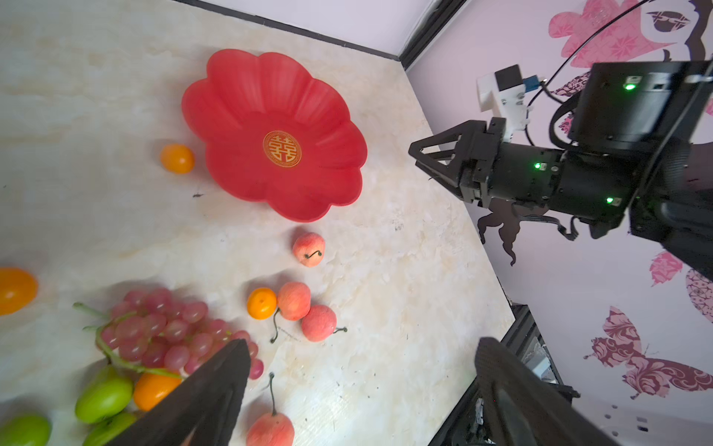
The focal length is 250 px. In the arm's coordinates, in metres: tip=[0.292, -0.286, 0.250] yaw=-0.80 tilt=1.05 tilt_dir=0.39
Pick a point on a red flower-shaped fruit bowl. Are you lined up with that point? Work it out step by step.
Red flower-shaped fruit bowl: at (286, 146)
Going straight down, the gripper lands at: (237, 352)
Gap right in the picture ≈ 0.016 m
Gap up in the picture ≈ 0.268 m
Picture right, in the arm's axes = (cos(yaw), sin(yaw)) = (cos(-0.80), sin(-0.80)) = (0.697, -0.717)
Picture up, in the arm's axes = (-sin(yaw), cos(yaw)) = (0.717, 0.697)
Move = gap right × picture right + gap up × picture up = 0.016 × (0.697, -0.717) + 0.268 × (0.717, 0.697) = (0.203, 0.175) m
Goal = tip + move = (0.292, -0.286) + (0.203, 0.175) = (0.495, -0.111) m
Distance to move = √(0.203² + 0.175²) = 0.268 m
Lined up (within 0.02 m)? 0.268 ≥ 0.02, so no
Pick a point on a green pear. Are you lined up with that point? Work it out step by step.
Green pear: at (105, 398)
Going straight down, the gripper lands at: (237, 352)
Gap right in the picture ≈ -0.094 m
Gap up in the picture ≈ -0.028 m
Picture right, in the arm's axes = (cos(yaw), sin(yaw)) = (cos(-0.80), sin(-0.80)) = (0.697, -0.717)
Picture up, in the arm's axes = (-sin(yaw), cos(yaw)) = (0.717, 0.697)
Move = gap right × picture right + gap up × picture up = -0.094 × (0.697, -0.717) + (-0.028) × (0.717, 0.697) = (-0.086, 0.048) m
Goal = tip + move = (0.292, -0.286) + (-0.086, 0.048) = (0.206, -0.238) m
Distance to move = √((-0.086)² + 0.048²) = 0.098 m
Lined up (within 0.02 m)? 0.098 ≥ 0.02, so no
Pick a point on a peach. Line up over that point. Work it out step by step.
Peach: at (308, 248)
Going straight down, the gripper lands at: (237, 352)
Gap right in the picture ≈ 0.057 m
Gap up in the picture ≈ 0.112 m
Picture right, in the arm's axes = (cos(yaw), sin(yaw)) = (cos(-0.80), sin(-0.80)) = (0.697, -0.717)
Picture up, in the arm's axes = (-sin(yaw), cos(yaw)) = (0.717, 0.697)
Move = gap right × picture right + gap up × picture up = 0.057 × (0.697, -0.717) + 0.112 × (0.717, 0.697) = (0.120, 0.037) m
Goal = tip + move = (0.292, -0.286) + (0.120, 0.037) = (0.412, -0.249) m
Distance to move = √(0.120² + 0.037²) = 0.126 m
Lined up to begin with (within 0.02 m)? 0.126 ≥ 0.02, so no
